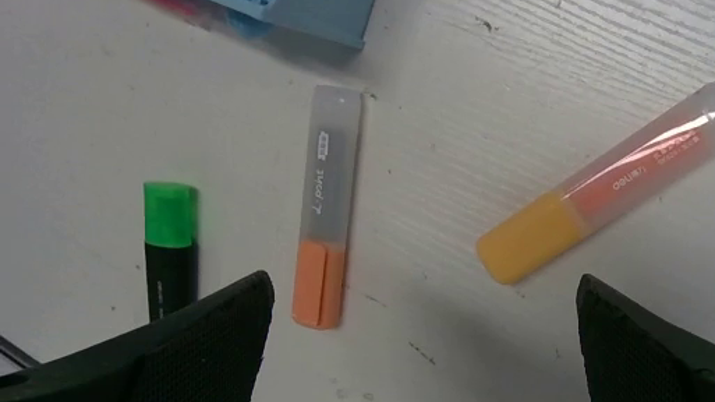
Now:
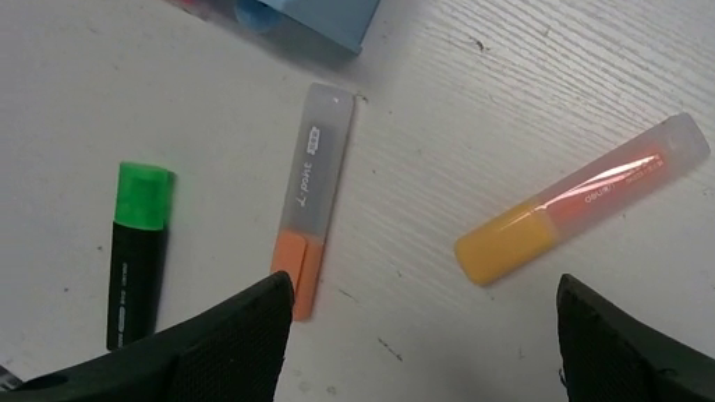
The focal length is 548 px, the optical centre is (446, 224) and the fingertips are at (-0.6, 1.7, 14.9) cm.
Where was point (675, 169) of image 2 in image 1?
[714, 143]
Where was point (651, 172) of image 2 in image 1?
[686, 150]
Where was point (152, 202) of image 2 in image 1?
[178, 219]
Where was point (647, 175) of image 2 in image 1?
[681, 153]
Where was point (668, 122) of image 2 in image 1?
[703, 91]
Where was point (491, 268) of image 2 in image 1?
[518, 266]
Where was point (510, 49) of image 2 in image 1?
[521, 26]
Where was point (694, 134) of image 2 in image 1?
out of view
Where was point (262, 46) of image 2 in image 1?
[266, 51]
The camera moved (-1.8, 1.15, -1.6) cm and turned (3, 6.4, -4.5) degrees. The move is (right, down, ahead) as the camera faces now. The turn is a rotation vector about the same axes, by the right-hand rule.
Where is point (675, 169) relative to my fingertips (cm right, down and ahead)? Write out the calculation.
Match in image 1: (714, 143)
Lens distortion: small
With the camera's turn undone = (714, 143) rotated by (-3, -6.4, 4.5) degrees = (645, 193)
Disparity in x = 645 - 675 = -30 px
Pixels from centre = 645 - 446 = 199 px
Depth = (focal length · move right - pixels from centre · move ahead) / disparity = (548 · (-1.8) - 199 · (-1.6)) / (-30) = (-986.4 - (-318.4)) / (-30) = -668 / (-30) = 22.3 cm
Right of the camera = (x - centre x) · depth / focal length = (675 - 446) · 22.3 / 548 = 9.3 cm
Down from the camera = (y - centre y) · depth / focal length = (169 - 224) · 22.3 / 548 = -2.2 cm
Offset = (right, down, depth) - fingertips = (9.3, -2.2, 22.3) - (-0.6, 1.7, 14.9) = (9.9, -3.9, 7.4) cm
Would closing now pinch that exact spot? no
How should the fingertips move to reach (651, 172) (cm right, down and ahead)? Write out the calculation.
Match in image 1: (686, 150)
Lens distortion: small
With the camera's turn undone = (686, 150) rotated by (-3, -6.4, 4.5) degrees = (619, 197)
Disparity in x = 619 - 651 = -32 px
Pixels from centre = 619 - 446 = 173 px
Depth = (focal length · move right - pixels from centre · move ahead) / disparity = (548 · (-1.8) - 173 · (-1.6)) / (-32) = (-986.4 - (-276.8)) / (-32) = -709.6 / (-32) = 22.2 cm
Right of the camera = (x - centre x) · depth / focal length = (651 - 446) · 22.2 / 548 = 8.3 cm
Down from the camera = (y - centre y) · depth / focal length = (172 - 224) · 22.2 / 548 = -2.1 cm
Offset = (right, down, depth) - fingertips = (8.3, -2.1, 22.2) - (-0.6, 1.7, 14.9) = (8.9, -3.8, 7.3) cm
Would closing now pinch that exact spot? no
